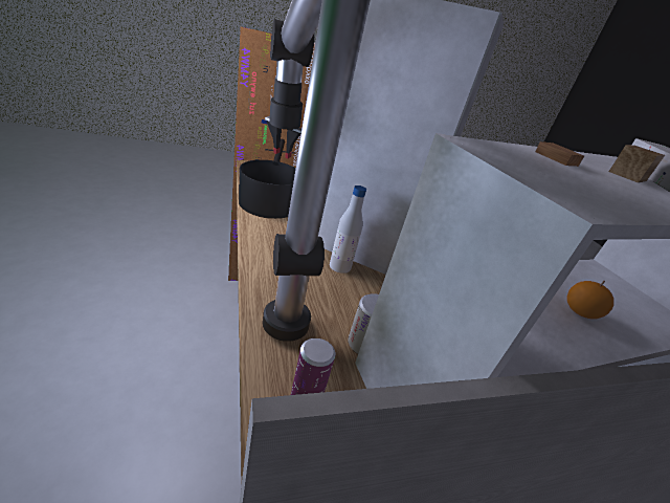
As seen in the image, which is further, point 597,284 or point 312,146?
point 597,284

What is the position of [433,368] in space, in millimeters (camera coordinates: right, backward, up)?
(130, -464, -154)

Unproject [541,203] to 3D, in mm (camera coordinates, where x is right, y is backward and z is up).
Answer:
(186, -317, 43)

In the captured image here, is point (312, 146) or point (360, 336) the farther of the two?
point (360, 336)

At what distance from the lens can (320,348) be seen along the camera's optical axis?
0.528m

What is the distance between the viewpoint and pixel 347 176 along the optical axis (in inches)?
34.95

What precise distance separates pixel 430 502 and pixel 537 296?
1.046 feet

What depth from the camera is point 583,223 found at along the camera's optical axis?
0.284 meters

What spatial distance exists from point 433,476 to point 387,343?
0.202m

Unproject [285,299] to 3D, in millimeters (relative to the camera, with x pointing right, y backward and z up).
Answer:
(-94, -665, -90)

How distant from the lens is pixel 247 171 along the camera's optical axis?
1159 mm

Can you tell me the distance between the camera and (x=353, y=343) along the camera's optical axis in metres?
0.704

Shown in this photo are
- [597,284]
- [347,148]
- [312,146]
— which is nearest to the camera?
[312,146]

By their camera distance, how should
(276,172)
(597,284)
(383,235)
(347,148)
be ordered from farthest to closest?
(276,172)
(383,235)
(347,148)
(597,284)

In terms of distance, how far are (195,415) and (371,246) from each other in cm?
83.2

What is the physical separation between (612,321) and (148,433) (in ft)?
4.115

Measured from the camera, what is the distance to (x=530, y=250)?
32.9cm

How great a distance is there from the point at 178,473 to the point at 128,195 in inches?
71.65

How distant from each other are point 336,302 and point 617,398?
1.758ft

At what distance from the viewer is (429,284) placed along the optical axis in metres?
0.469

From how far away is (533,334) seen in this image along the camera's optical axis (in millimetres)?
500

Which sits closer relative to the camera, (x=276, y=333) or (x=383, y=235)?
(x=276, y=333)

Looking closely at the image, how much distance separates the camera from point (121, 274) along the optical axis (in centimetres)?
166.8
